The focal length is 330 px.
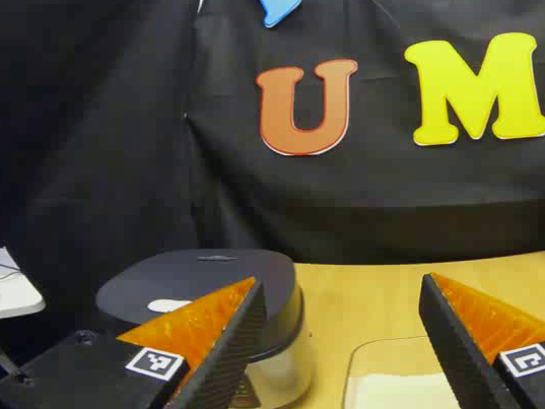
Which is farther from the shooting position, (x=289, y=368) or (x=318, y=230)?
(x=318, y=230)

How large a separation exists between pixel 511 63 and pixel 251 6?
826 mm

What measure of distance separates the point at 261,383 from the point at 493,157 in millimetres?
645

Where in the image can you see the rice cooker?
[244, 274]

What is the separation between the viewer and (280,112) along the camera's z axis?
84.1cm

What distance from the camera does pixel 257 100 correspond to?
882 millimetres

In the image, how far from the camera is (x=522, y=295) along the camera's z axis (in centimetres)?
43.2

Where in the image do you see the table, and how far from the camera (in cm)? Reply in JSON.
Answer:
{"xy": [371, 294], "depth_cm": 61.1}

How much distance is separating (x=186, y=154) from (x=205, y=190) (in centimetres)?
15.3

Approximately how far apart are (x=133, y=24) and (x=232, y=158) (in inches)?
24.35

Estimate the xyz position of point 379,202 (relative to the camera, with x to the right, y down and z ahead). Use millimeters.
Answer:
(249, -1, 733)

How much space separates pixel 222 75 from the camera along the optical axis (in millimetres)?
942

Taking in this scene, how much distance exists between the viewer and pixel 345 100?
2.418 feet

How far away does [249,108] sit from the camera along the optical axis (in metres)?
0.897

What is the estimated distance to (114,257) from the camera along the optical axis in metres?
0.953

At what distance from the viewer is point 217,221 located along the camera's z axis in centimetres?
105.2

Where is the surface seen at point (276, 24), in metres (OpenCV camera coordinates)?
(-0.014, -0.602, 0.830)

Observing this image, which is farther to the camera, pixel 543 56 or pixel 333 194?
pixel 333 194

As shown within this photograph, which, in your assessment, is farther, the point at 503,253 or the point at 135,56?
the point at 135,56
